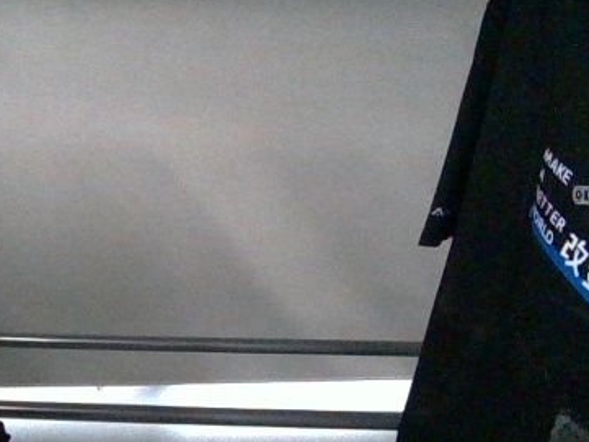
Question: Please compare the surface at column 588, row 22 and the surface at column 509, row 238 and say which is nearer to the camera.
Answer: the surface at column 588, row 22

Question: Depth reading at the surface at column 509, row 212?
Answer: 27.1 inches

Question: how far the surface at column 555, row 206 from the surface at column 509, row 238
Answer: 3.3 inches

Question: how far apart the surface at column 563, row 116 and the surface at column 509, row 212
Answer: 4.6 inches

Question: Straight-line distance, the surface at column 537, row 323 to the surface at column 563, row 51?
Answer: 9.7 inches

Question: The surface at column 563, row 116 is how far from the camera?
Answer: 24.0 inches

